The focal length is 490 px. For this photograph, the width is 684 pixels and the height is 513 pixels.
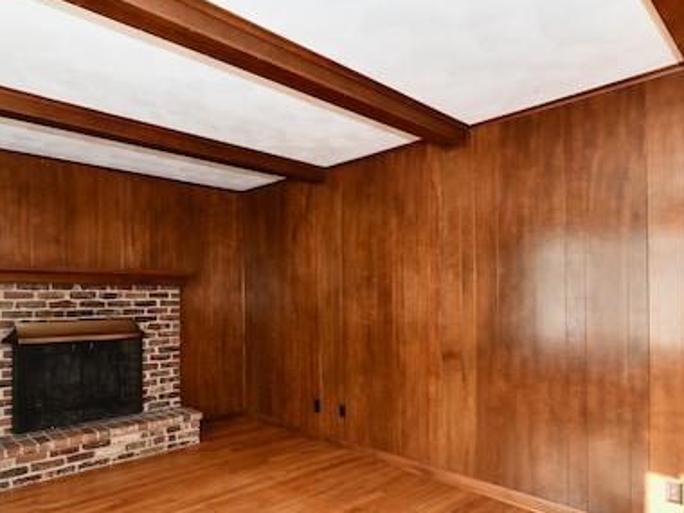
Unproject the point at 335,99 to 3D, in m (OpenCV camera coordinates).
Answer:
(-0.04, -0.81, 2.68)

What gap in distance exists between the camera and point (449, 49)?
2.46 metres

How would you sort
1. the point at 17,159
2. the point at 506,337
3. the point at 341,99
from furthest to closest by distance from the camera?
the point at 17,159 > the point at 506,337 > the point at 341,99

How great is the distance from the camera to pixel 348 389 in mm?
4159

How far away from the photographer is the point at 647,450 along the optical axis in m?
2.63

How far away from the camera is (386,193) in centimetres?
401

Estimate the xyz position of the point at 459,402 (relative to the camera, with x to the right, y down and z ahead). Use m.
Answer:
(0.82, 1.04, 3.41)

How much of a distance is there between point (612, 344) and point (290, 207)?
302 centimetres

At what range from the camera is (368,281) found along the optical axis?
4.08 metres

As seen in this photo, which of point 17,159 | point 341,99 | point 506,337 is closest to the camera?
point 341,99

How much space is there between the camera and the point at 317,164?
4.39 meters

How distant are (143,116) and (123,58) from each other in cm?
76

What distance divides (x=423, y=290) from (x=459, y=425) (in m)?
1.00

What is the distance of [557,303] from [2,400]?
4031 millimetres

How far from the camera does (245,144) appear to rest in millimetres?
3814

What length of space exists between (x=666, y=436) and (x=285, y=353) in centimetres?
315

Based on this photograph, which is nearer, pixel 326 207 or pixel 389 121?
pixel 389 121

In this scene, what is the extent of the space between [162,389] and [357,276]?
2189mm

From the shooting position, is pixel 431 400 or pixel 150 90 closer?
pixel 150 90

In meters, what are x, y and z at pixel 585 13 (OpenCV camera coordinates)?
(1.00, -0.99, 2.21)

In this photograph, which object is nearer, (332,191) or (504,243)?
(504,243)

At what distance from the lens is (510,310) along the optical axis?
320 cm

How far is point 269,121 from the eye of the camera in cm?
335
